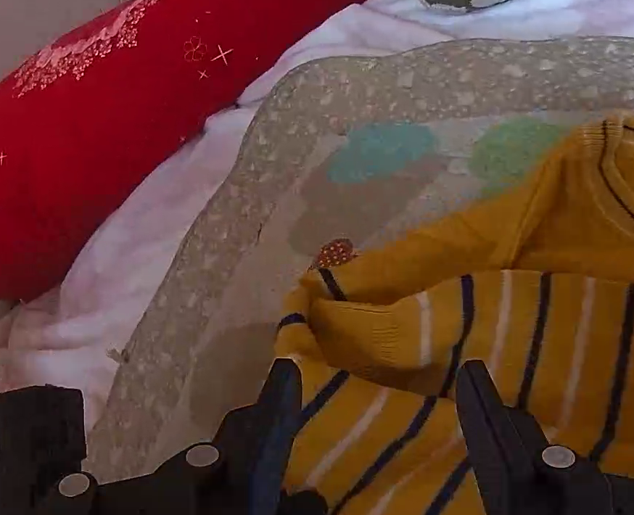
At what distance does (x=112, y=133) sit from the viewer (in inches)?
20.96

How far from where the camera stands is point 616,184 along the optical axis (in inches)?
7.47

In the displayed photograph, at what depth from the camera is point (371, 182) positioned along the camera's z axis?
1.064 ft

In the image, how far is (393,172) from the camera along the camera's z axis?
1.038 ft

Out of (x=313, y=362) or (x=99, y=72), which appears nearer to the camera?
(x=313, y=362)

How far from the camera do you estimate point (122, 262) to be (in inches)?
20.28

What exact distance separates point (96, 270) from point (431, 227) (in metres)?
0.496

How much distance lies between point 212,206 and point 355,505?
0.323 meters

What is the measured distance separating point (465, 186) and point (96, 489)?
0.853ft

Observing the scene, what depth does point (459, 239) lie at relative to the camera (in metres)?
0.223

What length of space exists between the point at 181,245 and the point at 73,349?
0.662 feet

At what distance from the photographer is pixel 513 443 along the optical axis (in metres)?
0.076

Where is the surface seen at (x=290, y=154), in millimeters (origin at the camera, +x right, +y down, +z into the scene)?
(-26, -96, 408)

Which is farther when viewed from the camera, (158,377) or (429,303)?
(158,377)

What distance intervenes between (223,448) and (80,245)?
63.3 cm

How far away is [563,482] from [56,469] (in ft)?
0.640

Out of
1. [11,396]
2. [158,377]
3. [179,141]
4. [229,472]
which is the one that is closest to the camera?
[229,472]

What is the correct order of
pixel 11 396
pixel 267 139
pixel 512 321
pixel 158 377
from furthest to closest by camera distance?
pixel 267 139, pixel 158 377, pixel 512 321, pixel 11 396

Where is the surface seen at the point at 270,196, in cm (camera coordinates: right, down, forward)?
(-4.2, -5.3, 39.1)

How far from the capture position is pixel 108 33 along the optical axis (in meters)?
0.506

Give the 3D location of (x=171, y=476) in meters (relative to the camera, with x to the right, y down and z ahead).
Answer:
(-0.029, 0.042, 0.075)

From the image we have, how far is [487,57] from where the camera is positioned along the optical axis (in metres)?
0.310
